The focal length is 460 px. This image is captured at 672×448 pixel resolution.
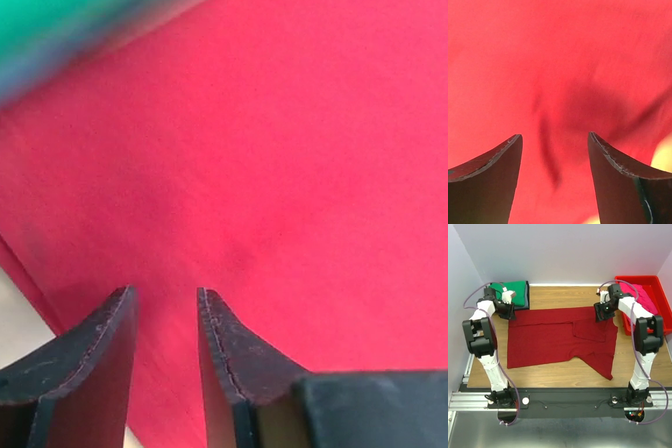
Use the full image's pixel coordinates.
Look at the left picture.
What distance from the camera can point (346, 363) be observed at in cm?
20.1

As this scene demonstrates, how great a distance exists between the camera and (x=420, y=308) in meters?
0.212

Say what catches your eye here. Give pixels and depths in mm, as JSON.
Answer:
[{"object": "red cloth", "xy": [332, 136], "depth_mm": 193}]

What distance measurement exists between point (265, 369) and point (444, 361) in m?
0.168

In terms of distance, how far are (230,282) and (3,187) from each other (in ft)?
0.309

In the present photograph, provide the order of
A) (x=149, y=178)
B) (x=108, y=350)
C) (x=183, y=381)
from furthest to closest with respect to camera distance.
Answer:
(x=183, y=381)
(x=149, y=178)
(x=108, y=350)

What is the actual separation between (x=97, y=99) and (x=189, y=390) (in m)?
0.125

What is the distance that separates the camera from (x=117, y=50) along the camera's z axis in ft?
0.532

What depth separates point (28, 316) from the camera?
0.559 ft

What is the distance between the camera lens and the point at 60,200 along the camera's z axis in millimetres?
163

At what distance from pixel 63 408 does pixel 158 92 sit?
0.132 metres

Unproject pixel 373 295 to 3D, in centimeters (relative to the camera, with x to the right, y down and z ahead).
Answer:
(6.6, 3.2, 20.6)

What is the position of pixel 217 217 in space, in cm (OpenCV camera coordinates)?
(-0.3, -0.3, 18.1)

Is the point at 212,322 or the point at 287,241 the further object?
the point at 287,241

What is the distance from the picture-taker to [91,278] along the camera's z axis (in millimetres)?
170

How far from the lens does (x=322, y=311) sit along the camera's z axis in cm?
19.9

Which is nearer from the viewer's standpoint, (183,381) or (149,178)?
(149,178)

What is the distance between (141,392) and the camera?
0.617ft
